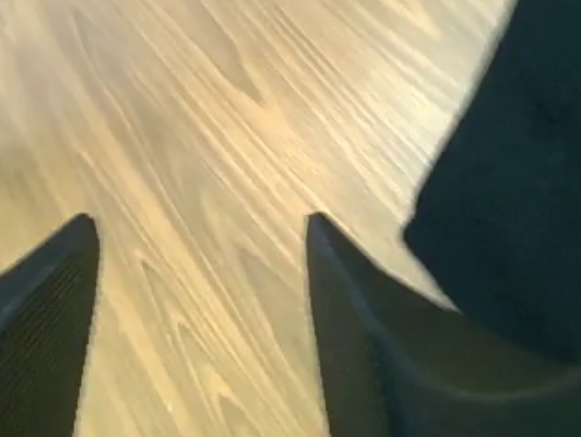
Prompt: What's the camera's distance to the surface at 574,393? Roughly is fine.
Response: around 4 cm

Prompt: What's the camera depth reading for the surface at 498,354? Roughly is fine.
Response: around 8 cm

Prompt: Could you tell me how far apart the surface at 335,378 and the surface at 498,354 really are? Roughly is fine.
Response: around 3 cm

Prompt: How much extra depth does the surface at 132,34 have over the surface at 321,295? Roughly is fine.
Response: around 28 cm

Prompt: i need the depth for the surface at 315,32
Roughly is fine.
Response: around 32 cm

